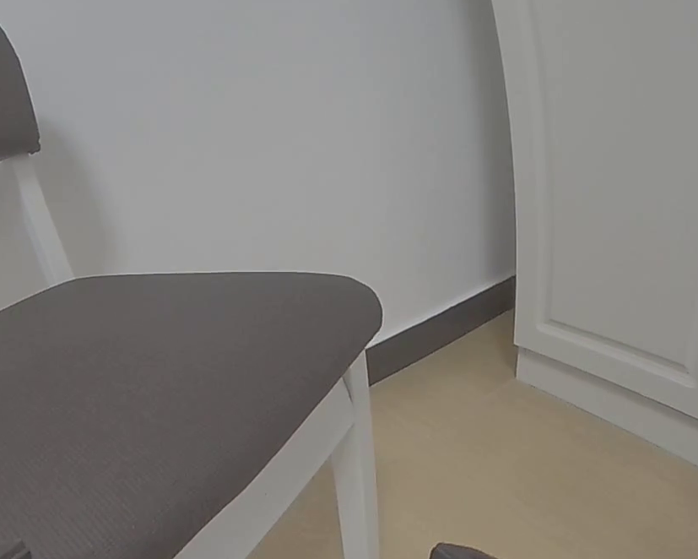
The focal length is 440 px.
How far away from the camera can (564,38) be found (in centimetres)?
61.6

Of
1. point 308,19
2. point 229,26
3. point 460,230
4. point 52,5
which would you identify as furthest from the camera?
point 460,230

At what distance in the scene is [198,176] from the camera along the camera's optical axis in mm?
641

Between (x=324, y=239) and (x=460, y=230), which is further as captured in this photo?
(x=460, y=230)

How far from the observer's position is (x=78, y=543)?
97mm

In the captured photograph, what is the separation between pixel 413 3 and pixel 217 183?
56.6 centimetres

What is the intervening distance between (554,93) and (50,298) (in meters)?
0.747

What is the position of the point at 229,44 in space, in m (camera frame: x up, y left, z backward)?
(0.376, 0.168, -0.637)

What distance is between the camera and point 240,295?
28.4cm

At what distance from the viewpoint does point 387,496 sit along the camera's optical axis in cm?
64.4

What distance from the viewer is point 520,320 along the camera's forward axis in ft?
2.802

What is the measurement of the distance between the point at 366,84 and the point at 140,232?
0.496 m

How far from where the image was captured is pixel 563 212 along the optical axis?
0.721 meters

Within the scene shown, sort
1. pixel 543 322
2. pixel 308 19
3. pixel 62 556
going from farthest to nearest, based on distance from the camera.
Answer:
pixel 543 322 > pixel 308 19 > pixel 62 556

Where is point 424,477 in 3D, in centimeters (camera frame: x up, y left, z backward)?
(-31.4, -13.5, -68.0)

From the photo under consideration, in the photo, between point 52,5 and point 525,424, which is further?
point 525,424

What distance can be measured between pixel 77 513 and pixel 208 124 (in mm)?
631

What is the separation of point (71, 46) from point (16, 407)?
1.819 feet

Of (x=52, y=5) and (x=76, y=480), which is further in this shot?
(x=52, y=5)

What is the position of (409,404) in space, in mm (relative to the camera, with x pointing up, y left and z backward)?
(-246, -128, -869)

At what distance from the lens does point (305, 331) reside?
0.739 feet

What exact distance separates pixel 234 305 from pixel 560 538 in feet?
1.878

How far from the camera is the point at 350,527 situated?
337mm
